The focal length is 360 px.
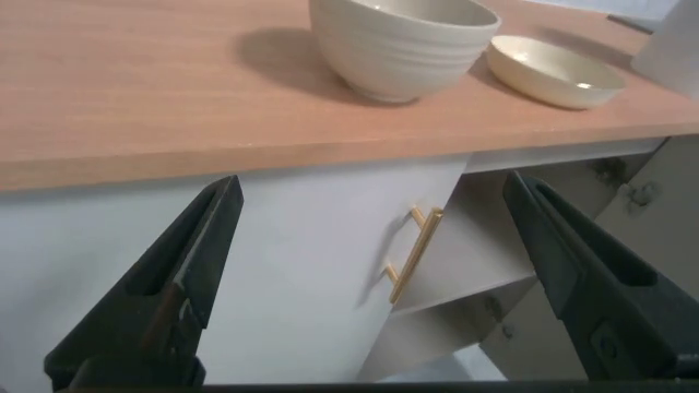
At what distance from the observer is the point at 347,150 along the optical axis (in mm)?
226

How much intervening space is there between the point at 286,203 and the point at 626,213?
20.89 inches

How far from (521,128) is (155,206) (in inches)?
10.87

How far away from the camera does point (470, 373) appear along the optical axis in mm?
953

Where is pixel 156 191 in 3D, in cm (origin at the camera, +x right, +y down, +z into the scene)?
(-11.7, -0.5, 21.5)

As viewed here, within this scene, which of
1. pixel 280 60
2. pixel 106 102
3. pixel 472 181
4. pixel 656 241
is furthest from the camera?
pixel 472 181

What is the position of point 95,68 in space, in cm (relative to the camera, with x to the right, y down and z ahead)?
(-15.0, -7.8, 20.8)

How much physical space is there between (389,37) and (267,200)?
136mm

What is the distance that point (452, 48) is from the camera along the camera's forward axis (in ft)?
0.73

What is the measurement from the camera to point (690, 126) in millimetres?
399

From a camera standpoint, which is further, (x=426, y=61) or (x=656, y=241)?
(x=656, y=241)

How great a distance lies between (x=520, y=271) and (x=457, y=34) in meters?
0.56

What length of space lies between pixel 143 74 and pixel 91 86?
0.03 meters

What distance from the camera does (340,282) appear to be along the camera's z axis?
38.6cm

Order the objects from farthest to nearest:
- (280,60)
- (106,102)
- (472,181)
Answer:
(472,181), (280,60), (106,102)

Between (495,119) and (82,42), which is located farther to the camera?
(495,119)

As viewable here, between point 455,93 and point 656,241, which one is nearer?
point 455,93

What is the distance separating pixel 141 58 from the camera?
0.743 feet

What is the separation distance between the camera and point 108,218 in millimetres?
214

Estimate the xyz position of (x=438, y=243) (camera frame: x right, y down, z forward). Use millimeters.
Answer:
(169, 83, 672)

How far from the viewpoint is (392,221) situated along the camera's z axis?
341mm

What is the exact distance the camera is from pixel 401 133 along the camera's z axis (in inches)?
9.43

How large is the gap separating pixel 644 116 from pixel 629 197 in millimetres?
192
